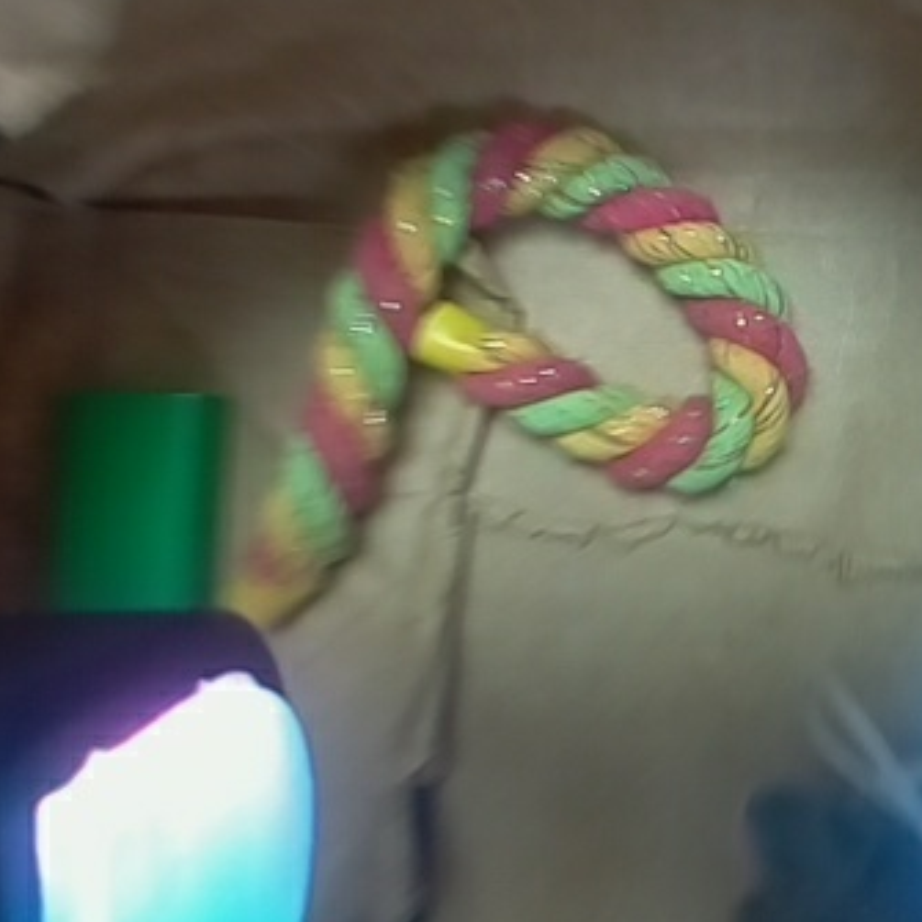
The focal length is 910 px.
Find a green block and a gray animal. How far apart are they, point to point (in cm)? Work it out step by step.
Green block: pixel (138, 499), depth ≈ 17.8 cm
Gray animal: pixel (851, 890), depth ≈ 16.9 cm
Gap in the image plane ≈ 15.9 cm
Depth gap = 17.8 − 16.9 = 0.9 cm
Distance = √(gap in the image plane² + depth gap²) = √(15.9² + 0.9²) = 15.9 cm
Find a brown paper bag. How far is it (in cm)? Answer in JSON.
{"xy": [672, 9], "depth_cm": 15.2}
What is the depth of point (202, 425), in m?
0.179
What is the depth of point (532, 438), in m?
0.181
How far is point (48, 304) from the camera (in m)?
0.186
